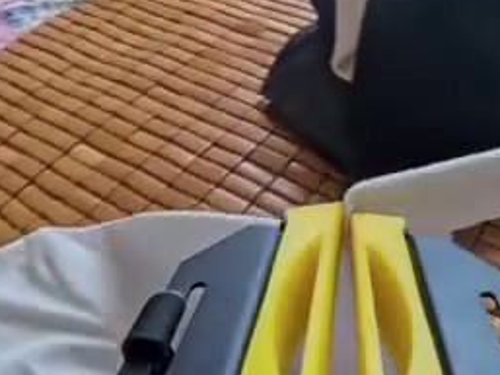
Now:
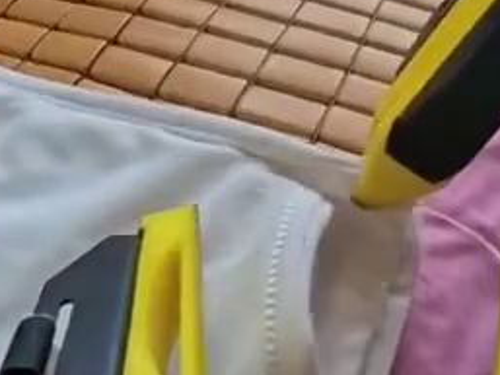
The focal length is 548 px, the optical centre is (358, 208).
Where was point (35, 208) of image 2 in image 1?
out of view
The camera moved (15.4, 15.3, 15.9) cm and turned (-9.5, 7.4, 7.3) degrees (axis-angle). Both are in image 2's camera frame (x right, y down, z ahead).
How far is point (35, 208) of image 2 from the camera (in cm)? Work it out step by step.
Match in image 1: out of view, so can't triangulate
Depth by eye ≈ 19.8 cm
